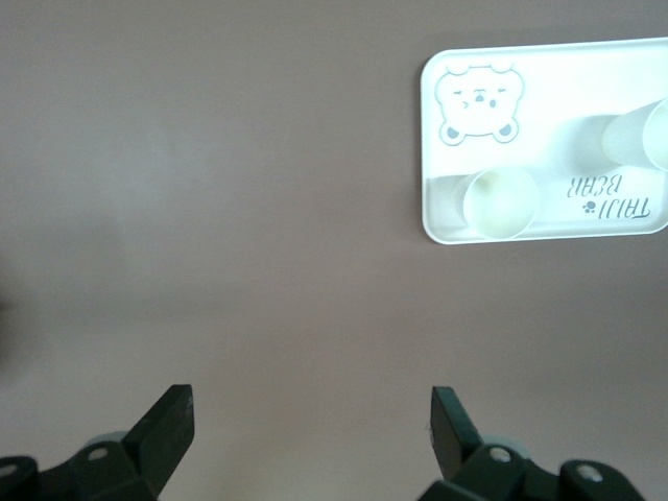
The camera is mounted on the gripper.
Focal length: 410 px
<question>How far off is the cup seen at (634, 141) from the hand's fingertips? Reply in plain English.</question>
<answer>I'd put it at 445 mm.</answer>
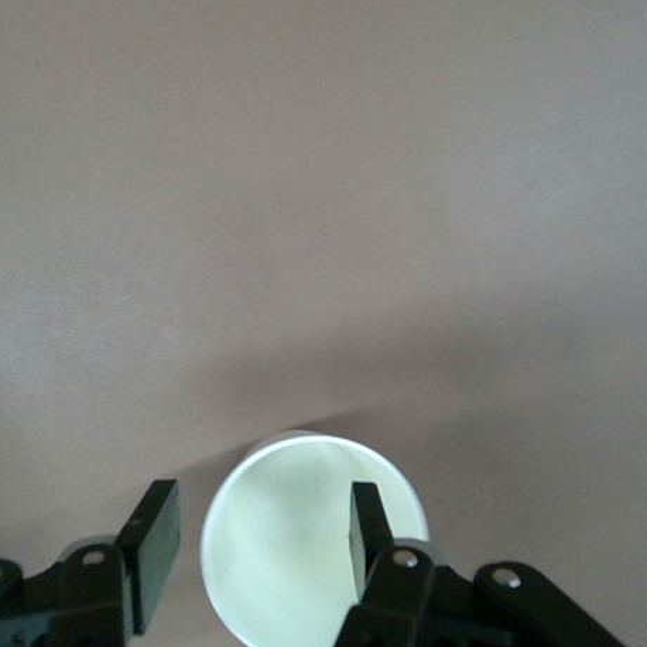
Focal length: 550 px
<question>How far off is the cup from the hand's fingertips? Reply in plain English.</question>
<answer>I'd put it at 88 mm.</answer>
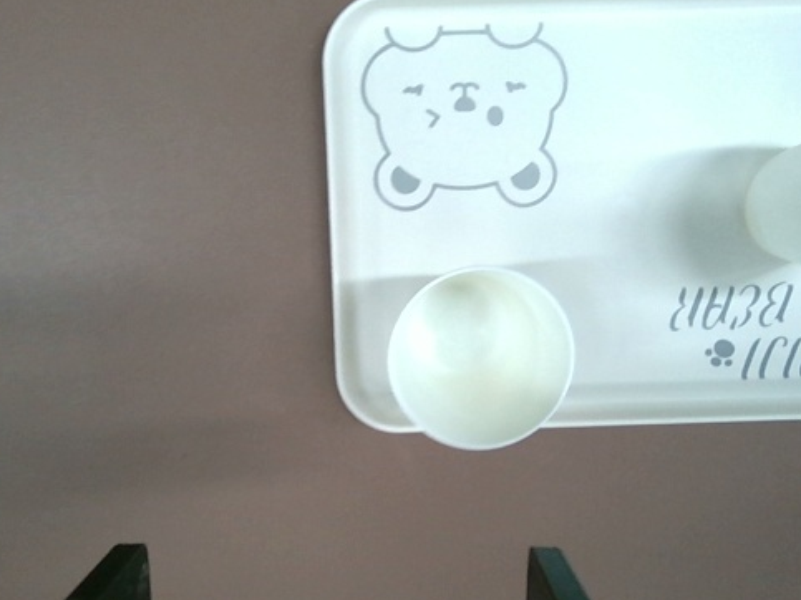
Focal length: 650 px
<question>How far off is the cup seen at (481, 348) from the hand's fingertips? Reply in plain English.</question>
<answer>I'd put it at 202 mm.</answer>
